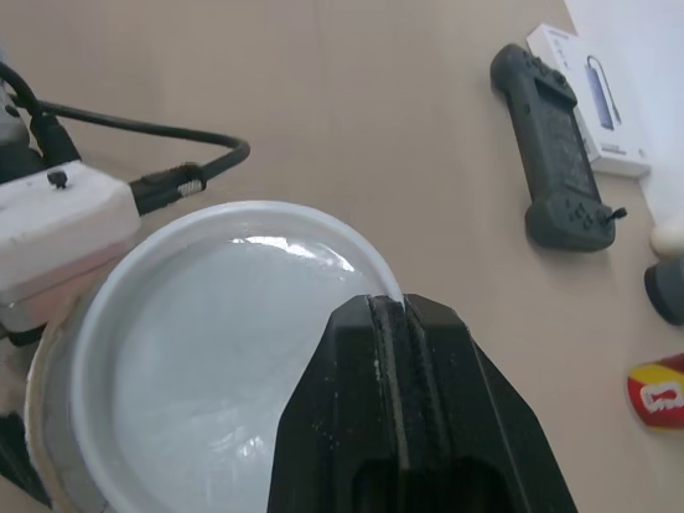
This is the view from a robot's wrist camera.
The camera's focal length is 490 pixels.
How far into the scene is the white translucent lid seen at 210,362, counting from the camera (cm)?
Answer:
Approximately 10.4cm.
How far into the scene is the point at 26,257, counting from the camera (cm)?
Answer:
Approximately 12.8cm.
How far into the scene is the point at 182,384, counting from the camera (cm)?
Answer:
Approximately 10.2cm.
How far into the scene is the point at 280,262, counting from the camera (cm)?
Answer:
Approximately 11.0cm.
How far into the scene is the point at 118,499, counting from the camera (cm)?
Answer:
Approximately 8.8cm.
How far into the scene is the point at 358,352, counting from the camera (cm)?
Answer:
Approximately 6.9cm.
